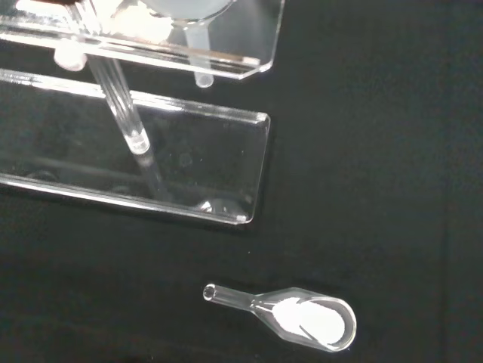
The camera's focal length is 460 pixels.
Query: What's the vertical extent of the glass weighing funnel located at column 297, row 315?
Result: 0.017 meters
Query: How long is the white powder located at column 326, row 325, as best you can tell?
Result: 0.050 meters
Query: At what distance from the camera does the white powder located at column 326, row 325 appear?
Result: 0.316 meters
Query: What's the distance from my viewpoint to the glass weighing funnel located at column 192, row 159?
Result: 0.369 meters
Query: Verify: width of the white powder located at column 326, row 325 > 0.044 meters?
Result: No
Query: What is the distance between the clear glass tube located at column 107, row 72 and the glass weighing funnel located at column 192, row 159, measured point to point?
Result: 0.115 meters
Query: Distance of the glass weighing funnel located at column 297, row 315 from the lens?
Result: 0.317 meters
